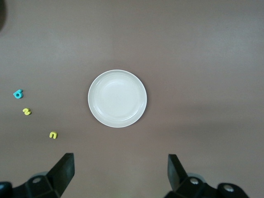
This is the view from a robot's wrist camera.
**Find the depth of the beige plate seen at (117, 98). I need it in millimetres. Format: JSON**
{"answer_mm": 556}

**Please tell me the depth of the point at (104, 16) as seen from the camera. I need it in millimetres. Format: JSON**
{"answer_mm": 512}

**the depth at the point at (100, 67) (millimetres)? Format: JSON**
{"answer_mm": 543}

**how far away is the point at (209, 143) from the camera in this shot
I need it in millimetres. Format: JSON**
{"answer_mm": 587}

